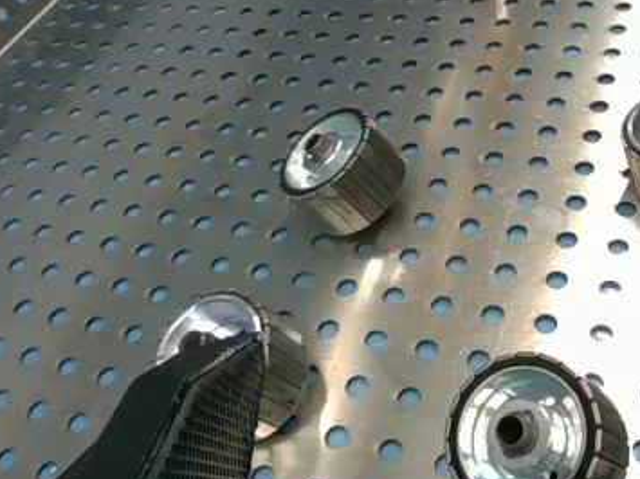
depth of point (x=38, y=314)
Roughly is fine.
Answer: Roughly 0.26 meters.
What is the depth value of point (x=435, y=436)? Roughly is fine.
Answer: It's about 0.19 meters away.
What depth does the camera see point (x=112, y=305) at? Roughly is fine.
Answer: Its depth is about 0.25 meters.
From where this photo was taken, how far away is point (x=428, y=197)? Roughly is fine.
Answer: It's about 0.24 meters away.
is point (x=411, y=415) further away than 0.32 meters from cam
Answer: No.
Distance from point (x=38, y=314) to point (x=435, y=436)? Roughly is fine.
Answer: Somewhere around 0.15 meters.
